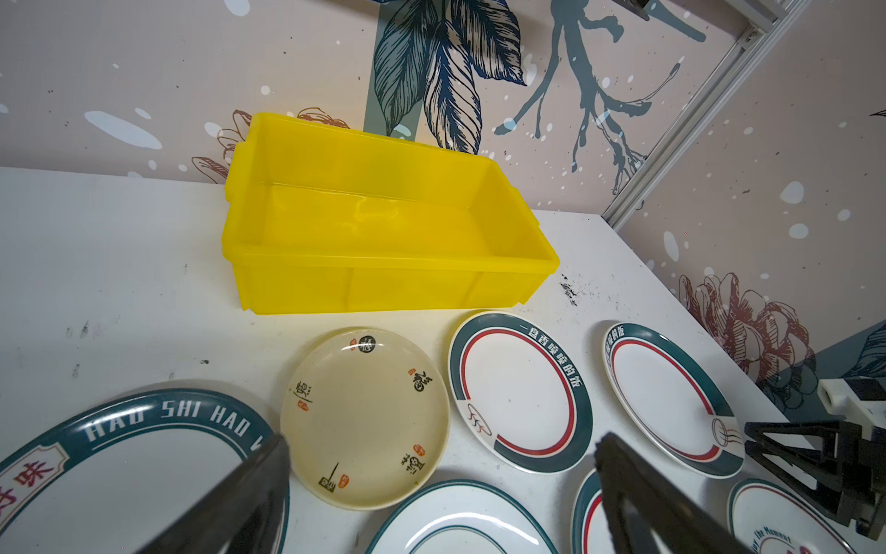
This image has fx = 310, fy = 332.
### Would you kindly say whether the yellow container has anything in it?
The yellow container looks empty.

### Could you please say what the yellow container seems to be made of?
It seems to be made of plastic.

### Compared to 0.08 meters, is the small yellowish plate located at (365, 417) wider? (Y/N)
Y

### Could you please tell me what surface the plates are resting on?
A white tabletop.

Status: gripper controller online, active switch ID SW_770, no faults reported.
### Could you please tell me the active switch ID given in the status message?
The active switch ID is SW_770.

